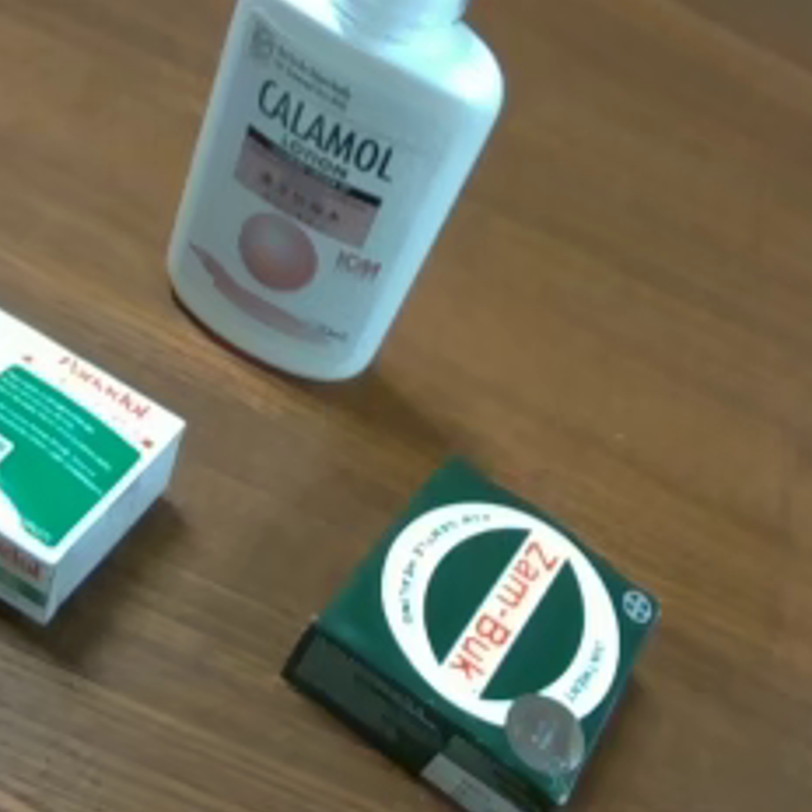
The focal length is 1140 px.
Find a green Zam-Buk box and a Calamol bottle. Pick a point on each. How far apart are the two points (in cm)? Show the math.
Green Zam-Buk box: at (470, 645), depth ≈ 24.0 cm
Calamol bottle: at (362, 82), depth ≈ 23.9 cm
Offset across the image ≈ 12.1 cm
Depth offset = 24.0 − 23.9 = 0.1 cm
Total distance = √(offset across the image² + depth offset²) = √(12.1² + 0.1²) = 12.1 cm
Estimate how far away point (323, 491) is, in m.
0.286
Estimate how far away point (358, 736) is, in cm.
24.8
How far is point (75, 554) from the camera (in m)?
0.227
